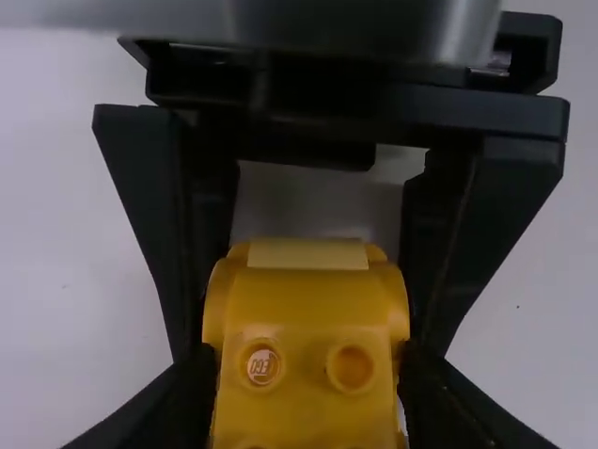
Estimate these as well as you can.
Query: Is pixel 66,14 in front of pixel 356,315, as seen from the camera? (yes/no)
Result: No
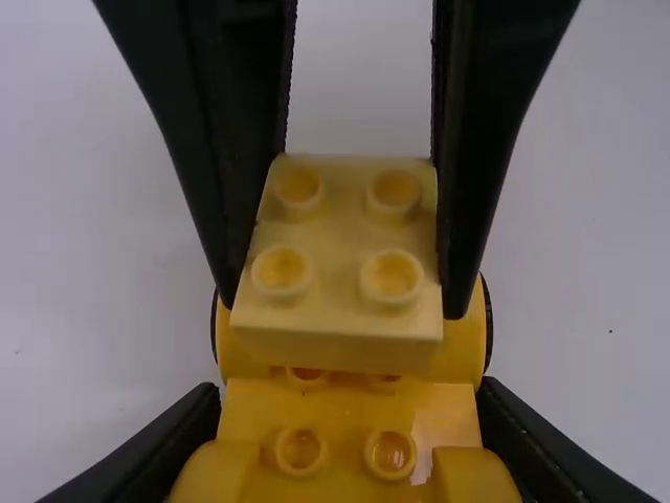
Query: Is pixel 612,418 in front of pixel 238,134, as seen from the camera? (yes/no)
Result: No
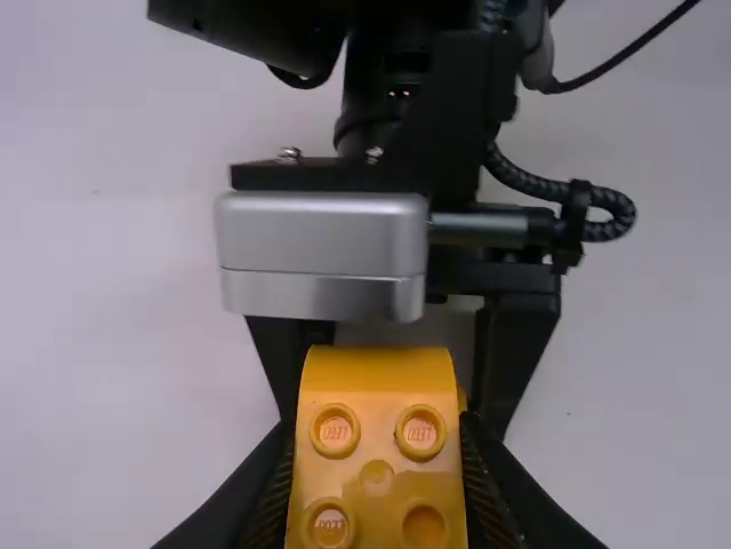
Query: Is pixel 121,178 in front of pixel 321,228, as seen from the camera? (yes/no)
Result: No
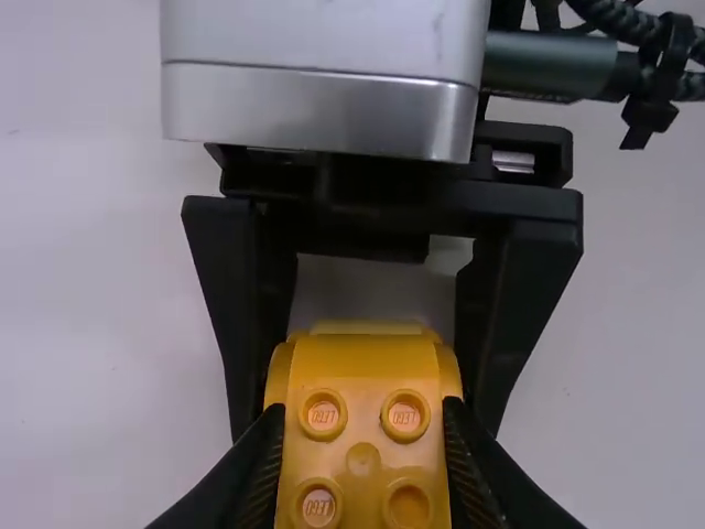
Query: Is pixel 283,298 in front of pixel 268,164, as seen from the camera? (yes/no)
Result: No
